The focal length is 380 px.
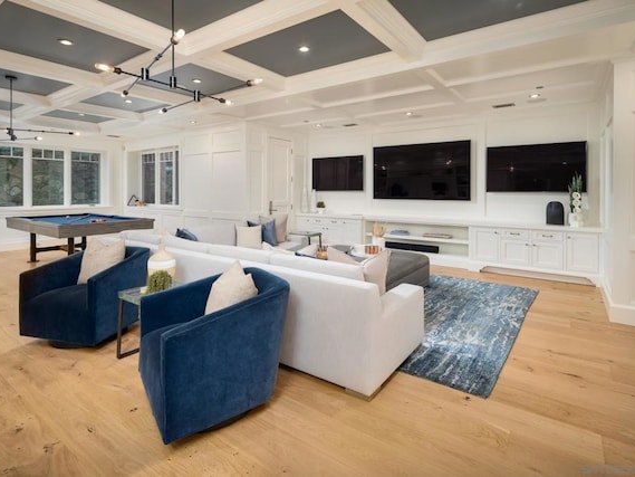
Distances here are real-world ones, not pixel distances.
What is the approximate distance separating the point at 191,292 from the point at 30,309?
1.55 m

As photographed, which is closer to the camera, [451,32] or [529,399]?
[529,399]

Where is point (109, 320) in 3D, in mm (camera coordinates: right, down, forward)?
(-1660, 652, 3025)

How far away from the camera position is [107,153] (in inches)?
379

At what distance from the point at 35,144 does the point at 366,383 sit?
30.7ft

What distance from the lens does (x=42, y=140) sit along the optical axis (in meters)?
8.33

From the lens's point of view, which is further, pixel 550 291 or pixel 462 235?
pixel 462 235

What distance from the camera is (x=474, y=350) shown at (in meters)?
3.10

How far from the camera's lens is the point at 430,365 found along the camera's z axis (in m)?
2.82

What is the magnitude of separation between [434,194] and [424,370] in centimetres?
455

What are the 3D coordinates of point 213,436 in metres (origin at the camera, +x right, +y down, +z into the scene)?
(-0.54, 1.03, 1.99)

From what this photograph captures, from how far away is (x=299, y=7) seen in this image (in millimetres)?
2938

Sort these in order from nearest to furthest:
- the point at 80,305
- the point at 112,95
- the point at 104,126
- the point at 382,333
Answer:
the point at 382,333, the point at 80,305, the point at 112,95, the point at 104,126

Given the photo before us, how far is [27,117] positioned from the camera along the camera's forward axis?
7.06 meters

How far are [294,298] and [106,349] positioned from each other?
5.54ft

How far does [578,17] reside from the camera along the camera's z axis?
3.18m

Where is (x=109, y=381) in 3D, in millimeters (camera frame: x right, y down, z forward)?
(-1395, 960, 2542)

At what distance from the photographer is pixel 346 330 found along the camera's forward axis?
234 cm

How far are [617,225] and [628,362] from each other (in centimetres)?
143

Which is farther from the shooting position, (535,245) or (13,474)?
(535,245)

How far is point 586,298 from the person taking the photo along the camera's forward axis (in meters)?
4.65

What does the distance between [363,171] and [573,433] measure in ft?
20.1

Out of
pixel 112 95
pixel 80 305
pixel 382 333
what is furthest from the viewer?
pixel 112 95
